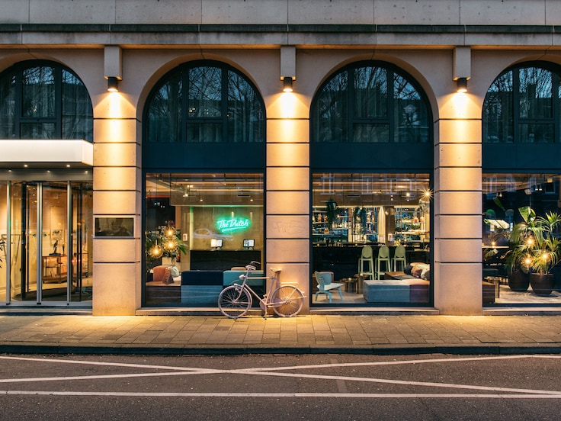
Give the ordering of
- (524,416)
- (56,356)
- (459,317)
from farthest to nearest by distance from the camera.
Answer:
(459,317) → (56,356) → (524,416)

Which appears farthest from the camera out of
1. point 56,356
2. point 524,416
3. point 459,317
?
point 459,317

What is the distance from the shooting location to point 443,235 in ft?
32.3

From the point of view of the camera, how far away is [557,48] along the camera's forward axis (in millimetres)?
9716

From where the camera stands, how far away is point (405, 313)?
387 inches

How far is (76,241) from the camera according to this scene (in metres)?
10.7

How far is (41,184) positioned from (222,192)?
173 inches

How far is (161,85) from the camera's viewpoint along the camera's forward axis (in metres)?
10.4

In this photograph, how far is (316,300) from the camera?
10284mm

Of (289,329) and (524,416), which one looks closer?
(524,416)

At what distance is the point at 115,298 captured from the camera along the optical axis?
9822 millimetres

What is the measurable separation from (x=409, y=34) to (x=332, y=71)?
70.9 inches

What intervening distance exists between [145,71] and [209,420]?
777cm

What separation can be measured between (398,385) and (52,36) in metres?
9.65

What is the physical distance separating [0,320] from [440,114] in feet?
34.3

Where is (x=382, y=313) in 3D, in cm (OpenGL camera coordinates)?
(226, -227, -987)

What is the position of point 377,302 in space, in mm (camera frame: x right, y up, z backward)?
(2255, -2129, -10321)

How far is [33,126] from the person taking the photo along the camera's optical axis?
10.4 meters

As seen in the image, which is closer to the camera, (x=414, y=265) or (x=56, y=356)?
(x=56, y=356)

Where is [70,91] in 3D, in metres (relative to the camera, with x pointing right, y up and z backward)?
(-4.90, 2.77, -10.43)

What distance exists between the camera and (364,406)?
16.7 ft

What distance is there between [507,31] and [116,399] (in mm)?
10093
